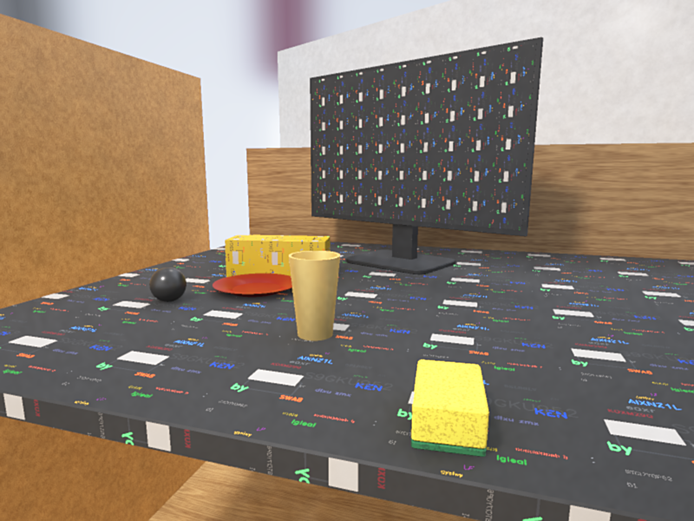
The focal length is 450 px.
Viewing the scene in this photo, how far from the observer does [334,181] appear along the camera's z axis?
1.157m

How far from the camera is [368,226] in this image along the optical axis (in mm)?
1341

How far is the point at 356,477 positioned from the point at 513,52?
2.599ft

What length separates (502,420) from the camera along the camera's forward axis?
395mm

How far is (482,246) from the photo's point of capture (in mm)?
1254

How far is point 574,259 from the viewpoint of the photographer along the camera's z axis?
44.13 inches

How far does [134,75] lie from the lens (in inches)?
46.12

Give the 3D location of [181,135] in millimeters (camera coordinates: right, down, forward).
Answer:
(-497, -377, 1363)

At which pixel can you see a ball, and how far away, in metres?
(167, 284), 0.718 metres

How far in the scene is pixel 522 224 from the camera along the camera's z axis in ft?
2.850

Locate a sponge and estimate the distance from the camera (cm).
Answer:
(449, 408), 34.3 cm

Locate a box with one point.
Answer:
[268,252]

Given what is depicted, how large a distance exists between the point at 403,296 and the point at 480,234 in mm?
556

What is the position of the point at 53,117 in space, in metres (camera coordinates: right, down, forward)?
(-0.623, -0.303, 0.961)

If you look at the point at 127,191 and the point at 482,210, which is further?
the point at 127,191

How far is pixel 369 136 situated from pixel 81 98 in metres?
0.658

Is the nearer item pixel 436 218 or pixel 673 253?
pixel 436 218

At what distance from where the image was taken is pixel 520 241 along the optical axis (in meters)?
1.223

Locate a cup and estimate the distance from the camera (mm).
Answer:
[314,292], 560 mm

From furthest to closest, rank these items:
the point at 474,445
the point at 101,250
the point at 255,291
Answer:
1. the point at 101,250
2. the point at 255,291
3. the point at 474,445

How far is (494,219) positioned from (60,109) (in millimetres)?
946
